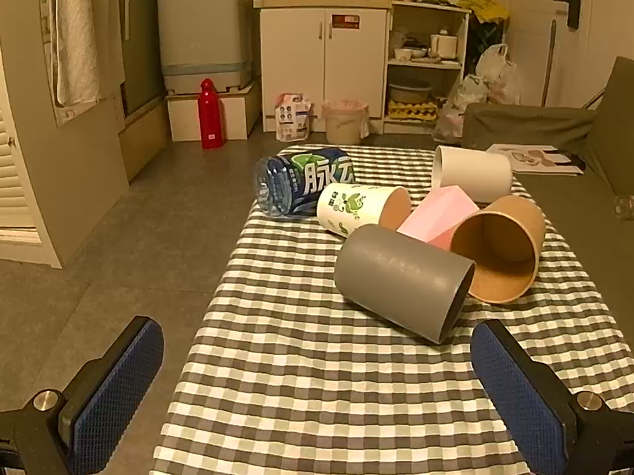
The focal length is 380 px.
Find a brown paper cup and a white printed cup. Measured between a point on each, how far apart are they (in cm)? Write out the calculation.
Brown paper cup: at (499, 248), depth ≈ 36.9 cm
White printed cup: at (359, 208), depth ≈ 36.0 cm
Offset across the image ≈ 16.2 cm
Depth offset = 36.9 − 36.0 = 0.9 cm
Distance = √(offset across the image² + depth offset²) = √(16.2² + 0.9²) = 16.2 cm
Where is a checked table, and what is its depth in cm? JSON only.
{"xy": [359, 407], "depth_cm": 23.0}
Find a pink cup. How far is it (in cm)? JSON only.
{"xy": [437, 217], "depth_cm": 34.0}
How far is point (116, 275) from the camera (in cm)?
107.9
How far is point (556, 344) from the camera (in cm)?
26.1
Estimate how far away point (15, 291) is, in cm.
96.1
